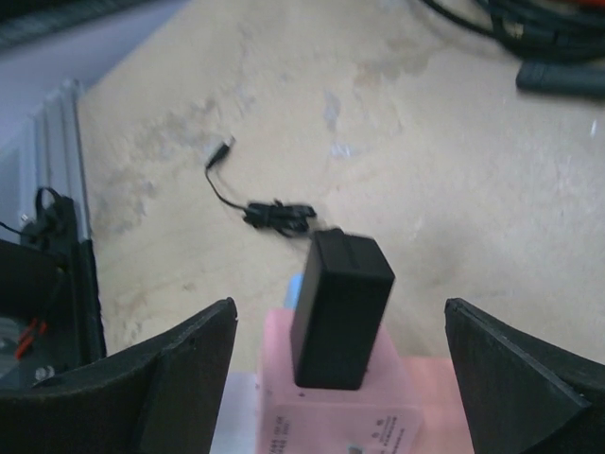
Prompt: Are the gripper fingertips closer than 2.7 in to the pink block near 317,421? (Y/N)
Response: Y

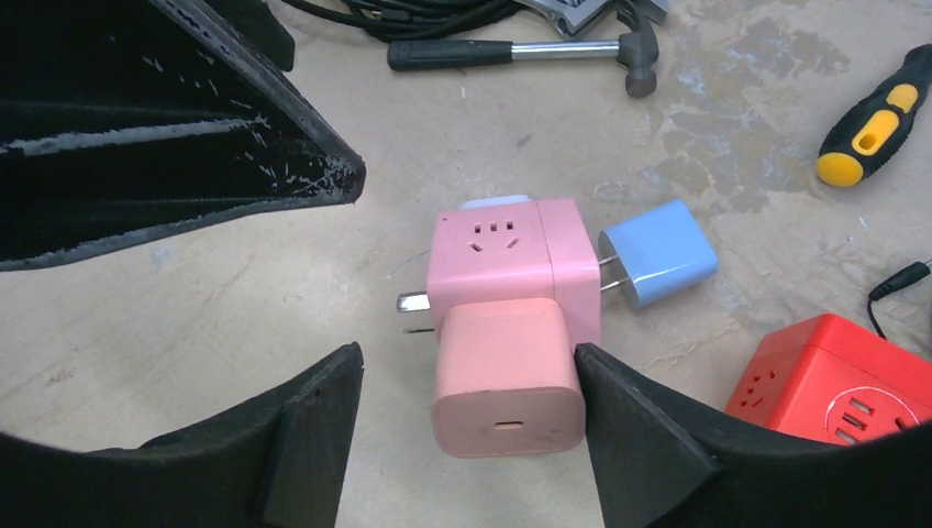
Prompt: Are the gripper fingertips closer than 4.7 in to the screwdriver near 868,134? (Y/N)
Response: N

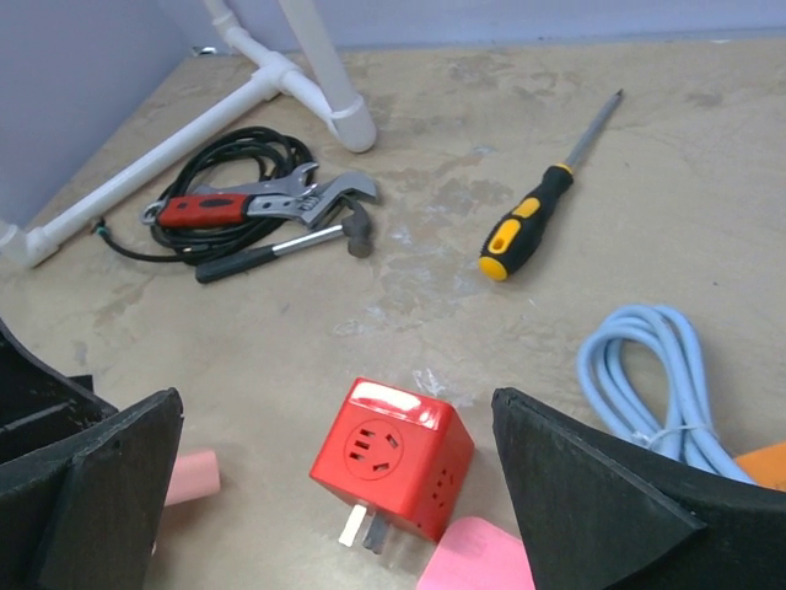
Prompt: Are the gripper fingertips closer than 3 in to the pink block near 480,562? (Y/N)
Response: N

